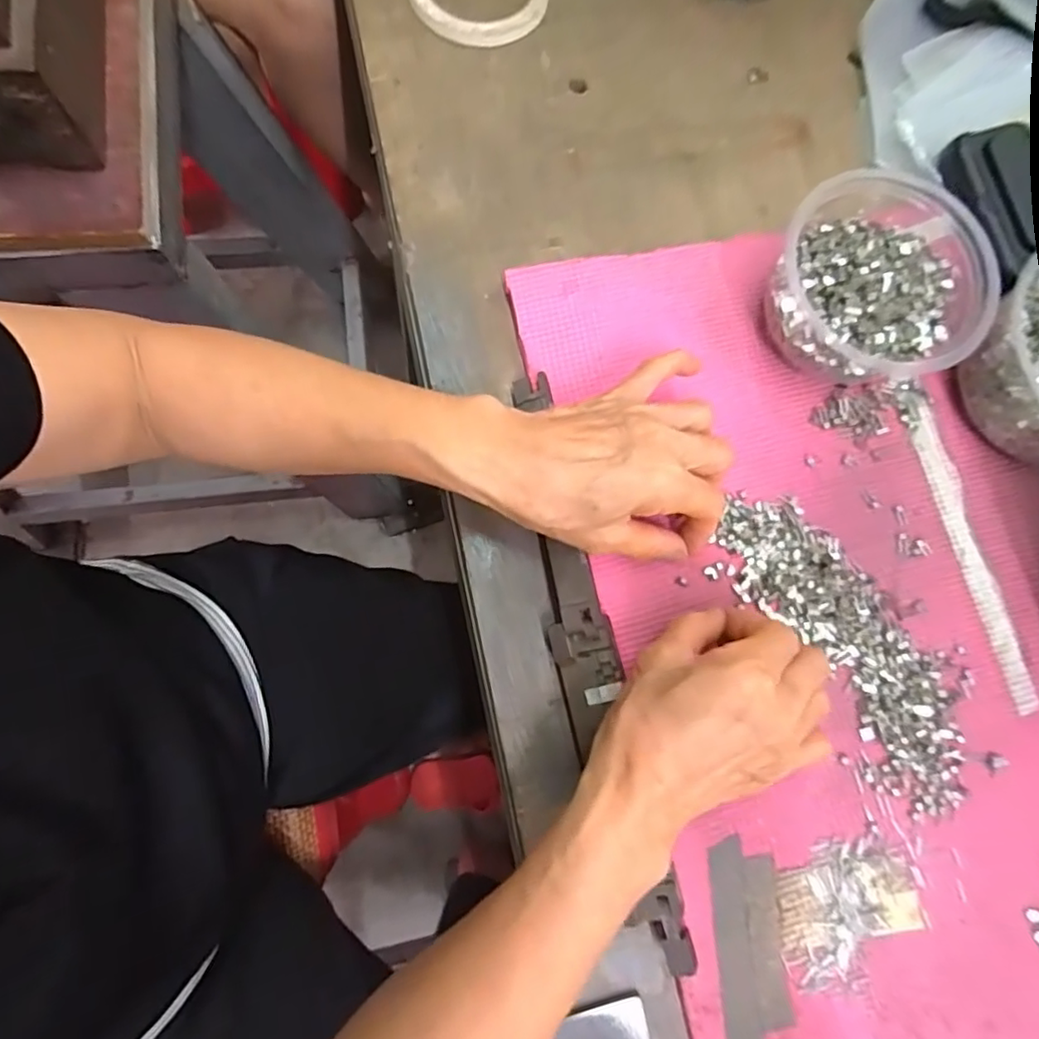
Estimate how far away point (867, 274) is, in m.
0.321
